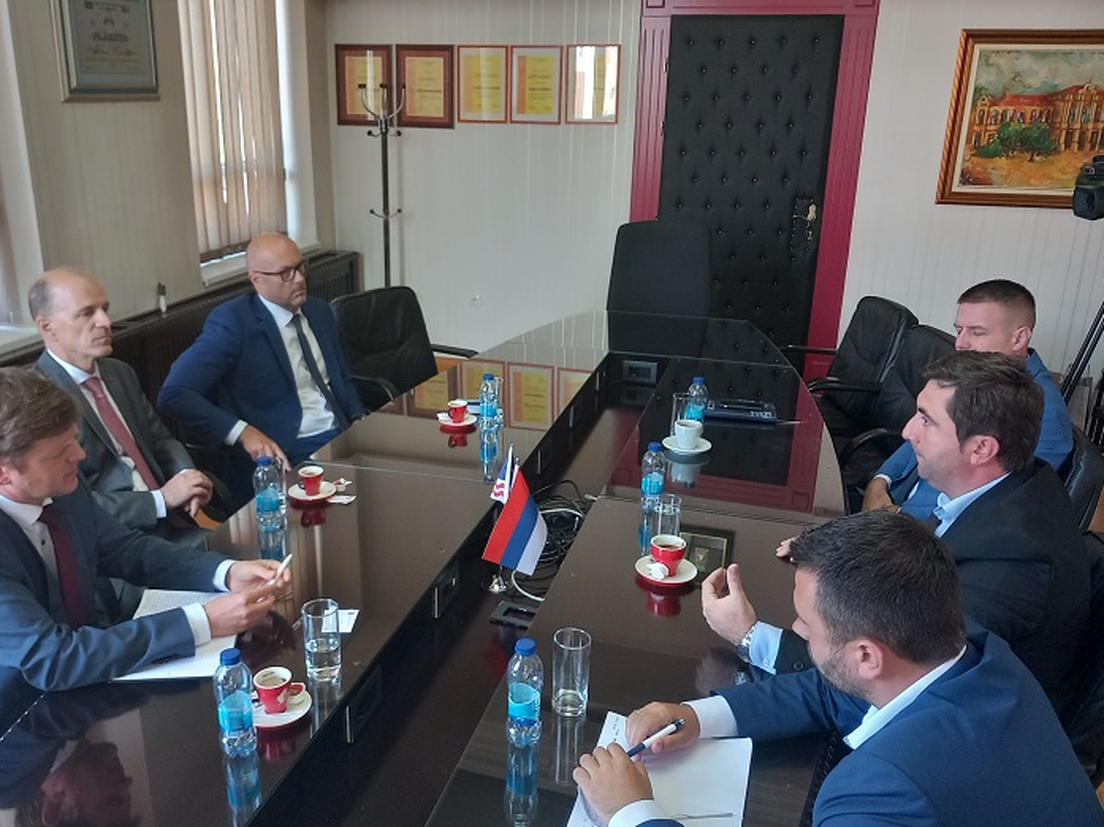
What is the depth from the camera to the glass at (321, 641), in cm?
161.7
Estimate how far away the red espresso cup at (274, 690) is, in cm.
152.3
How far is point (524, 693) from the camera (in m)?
1.425
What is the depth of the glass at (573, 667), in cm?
148.1
